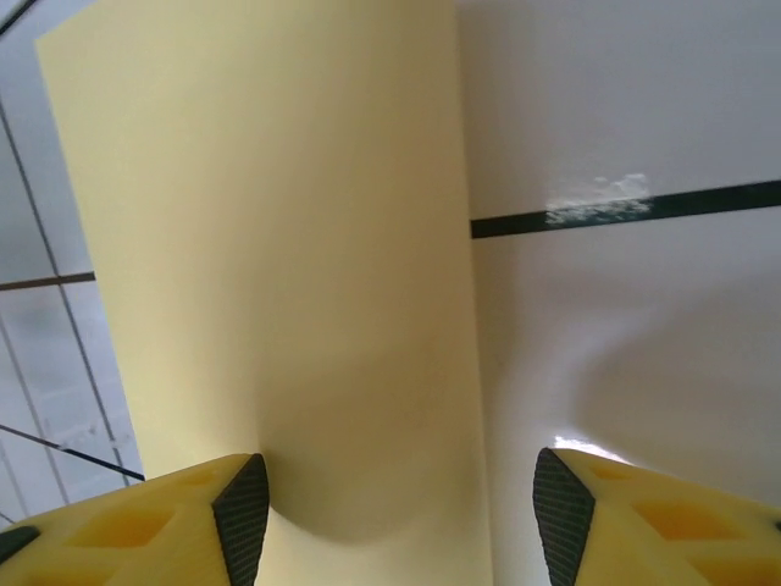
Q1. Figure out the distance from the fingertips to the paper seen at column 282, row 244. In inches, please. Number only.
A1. 1.9

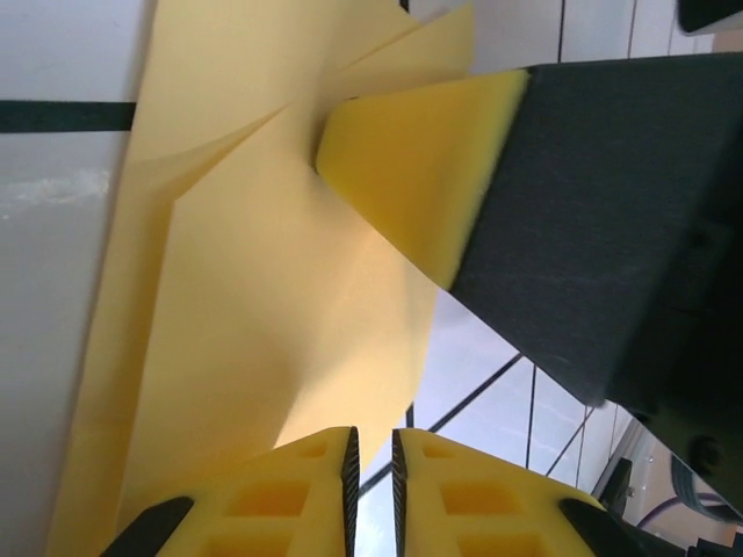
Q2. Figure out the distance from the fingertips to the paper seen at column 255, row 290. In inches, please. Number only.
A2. 1.6

